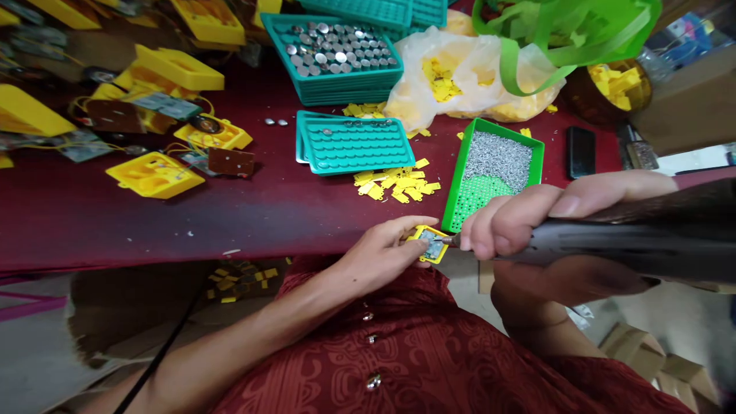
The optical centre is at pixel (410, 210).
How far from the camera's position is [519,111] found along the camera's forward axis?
1.084 ft

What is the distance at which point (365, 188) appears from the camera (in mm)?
255

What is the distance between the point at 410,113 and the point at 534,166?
244 mm

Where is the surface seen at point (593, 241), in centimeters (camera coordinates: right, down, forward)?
(7.1, 1.6, 7.2)

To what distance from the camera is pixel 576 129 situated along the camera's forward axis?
39.3 cm

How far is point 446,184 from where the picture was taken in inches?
11.63

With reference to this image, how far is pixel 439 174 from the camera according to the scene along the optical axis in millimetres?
296

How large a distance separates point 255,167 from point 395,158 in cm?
17.1

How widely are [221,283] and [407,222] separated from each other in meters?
1.03

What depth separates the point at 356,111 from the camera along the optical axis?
0.877ft

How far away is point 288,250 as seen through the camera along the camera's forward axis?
22.4 cm

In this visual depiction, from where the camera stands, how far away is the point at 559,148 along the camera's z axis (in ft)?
1.31

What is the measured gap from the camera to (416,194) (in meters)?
0.28

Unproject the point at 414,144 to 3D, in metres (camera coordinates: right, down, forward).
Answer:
(0.006, -0.134, 0.292)

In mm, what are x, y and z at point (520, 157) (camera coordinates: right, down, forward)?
(197, -122, 331)
